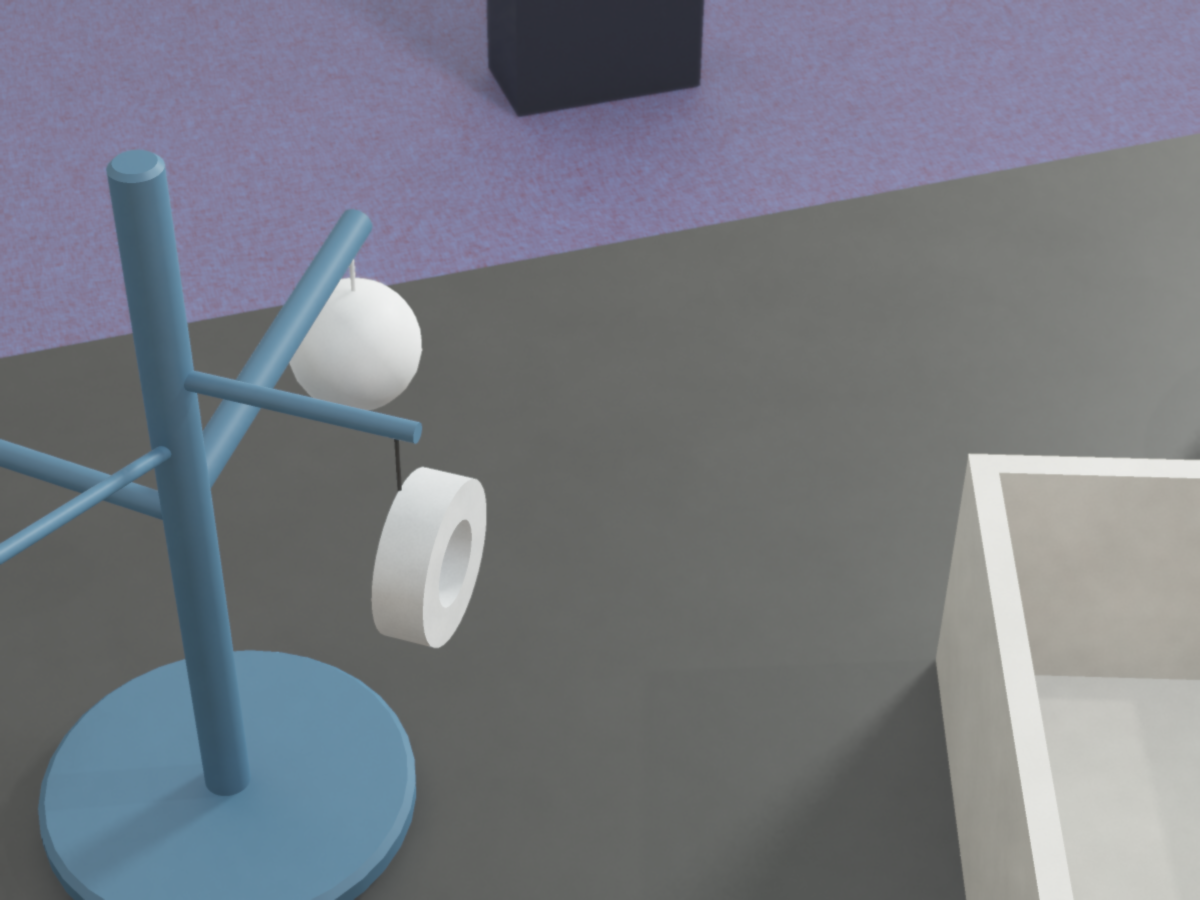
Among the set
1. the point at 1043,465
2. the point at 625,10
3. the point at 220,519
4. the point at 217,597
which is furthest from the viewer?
the point at 625,10

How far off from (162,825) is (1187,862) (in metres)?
0.415

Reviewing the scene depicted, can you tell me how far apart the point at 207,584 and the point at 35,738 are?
16.7 cm

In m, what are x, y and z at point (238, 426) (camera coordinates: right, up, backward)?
(-0.135, 0.009, -0.793)

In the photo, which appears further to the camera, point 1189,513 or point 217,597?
point 1189,513

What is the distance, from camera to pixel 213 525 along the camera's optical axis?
78.4 centimetres

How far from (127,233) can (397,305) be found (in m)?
0.212

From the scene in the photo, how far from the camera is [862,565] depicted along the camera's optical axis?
99.9 centimetres

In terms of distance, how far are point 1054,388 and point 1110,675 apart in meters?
0.210

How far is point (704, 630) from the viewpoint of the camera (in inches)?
37.99

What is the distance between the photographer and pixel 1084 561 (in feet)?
2.943

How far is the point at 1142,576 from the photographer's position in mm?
902

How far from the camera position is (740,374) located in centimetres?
111.0

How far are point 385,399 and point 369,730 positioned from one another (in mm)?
140

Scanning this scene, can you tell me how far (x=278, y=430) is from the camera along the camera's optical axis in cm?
107.1

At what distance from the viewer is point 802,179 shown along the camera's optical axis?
9.458 feet

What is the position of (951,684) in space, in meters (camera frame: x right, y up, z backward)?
(0.149, -0.100, -0.905)

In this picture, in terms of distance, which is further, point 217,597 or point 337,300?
point 337,300

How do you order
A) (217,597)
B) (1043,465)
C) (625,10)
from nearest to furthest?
(217,597) < (1043,465) < (625,10)

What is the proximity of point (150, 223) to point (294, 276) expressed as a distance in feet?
6.646

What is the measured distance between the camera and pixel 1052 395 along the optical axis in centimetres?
110.0

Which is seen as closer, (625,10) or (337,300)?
(337,300)

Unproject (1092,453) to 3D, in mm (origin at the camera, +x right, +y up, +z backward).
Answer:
(246, -2, -1064)
